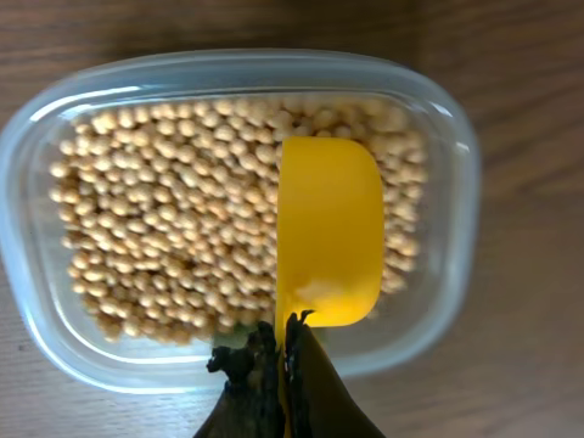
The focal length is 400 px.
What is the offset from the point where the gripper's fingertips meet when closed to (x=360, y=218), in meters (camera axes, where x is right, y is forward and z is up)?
(0.026, 0.021, 0.035)

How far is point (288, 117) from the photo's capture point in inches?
5.56

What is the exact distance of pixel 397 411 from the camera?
26.9cm

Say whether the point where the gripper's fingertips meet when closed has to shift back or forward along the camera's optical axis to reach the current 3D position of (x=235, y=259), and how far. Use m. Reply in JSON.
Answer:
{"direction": "forward", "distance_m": 0.066}

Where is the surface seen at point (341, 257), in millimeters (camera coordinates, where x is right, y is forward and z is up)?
(14, 113, -11)

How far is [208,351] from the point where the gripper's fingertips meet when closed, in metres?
0.072

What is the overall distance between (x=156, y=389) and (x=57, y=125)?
101 mm

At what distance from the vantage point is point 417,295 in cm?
16.3

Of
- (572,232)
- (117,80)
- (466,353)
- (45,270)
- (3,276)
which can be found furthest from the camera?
(466,353)

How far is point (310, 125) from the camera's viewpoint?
0.474ft

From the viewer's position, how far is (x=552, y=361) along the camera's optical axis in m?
0.273

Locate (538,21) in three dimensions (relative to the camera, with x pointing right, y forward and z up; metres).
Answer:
(0.118, 0.195, 0.095)

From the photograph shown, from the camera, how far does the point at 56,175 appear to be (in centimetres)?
13.1

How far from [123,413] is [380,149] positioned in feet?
0.723

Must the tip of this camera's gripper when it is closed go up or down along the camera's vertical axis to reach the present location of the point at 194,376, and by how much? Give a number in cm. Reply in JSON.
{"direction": "down", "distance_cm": 2.7}

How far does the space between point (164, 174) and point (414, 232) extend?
100 mm

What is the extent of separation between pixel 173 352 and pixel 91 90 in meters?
0.102

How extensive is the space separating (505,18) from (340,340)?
16.9 centimetres

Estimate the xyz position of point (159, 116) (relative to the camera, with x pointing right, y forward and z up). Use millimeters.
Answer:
(-47, 139, 37)

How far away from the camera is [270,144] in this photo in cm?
14.7

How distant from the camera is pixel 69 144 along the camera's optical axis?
5.08 inches

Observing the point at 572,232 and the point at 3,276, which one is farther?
the point at 572,232

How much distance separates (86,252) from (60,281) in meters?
0.014

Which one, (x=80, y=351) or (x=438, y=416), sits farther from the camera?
(x=438, y=416)

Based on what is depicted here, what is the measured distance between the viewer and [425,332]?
0.514 ft

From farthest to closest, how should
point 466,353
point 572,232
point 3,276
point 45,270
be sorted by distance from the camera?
1. point 466,353
2. point 572,232
3. point 3,276
4. point 45,270

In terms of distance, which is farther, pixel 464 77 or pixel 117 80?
pixel 464 77
